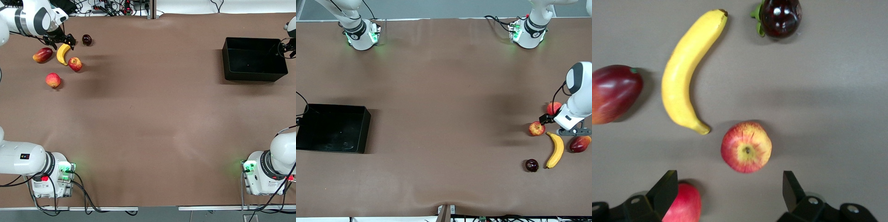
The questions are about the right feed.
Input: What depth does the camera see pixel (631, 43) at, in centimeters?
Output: I'd estimate 29.2 cm.
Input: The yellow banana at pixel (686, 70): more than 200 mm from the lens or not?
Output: Yes.
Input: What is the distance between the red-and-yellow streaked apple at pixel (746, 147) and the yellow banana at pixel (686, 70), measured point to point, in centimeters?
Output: That's roughly 14.0 cm.
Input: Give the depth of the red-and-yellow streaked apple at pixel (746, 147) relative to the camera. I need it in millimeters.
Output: Maybe 245 mm.
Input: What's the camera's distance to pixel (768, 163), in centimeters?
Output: It's 31.2 cm away.
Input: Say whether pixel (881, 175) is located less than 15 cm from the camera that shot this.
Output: No.
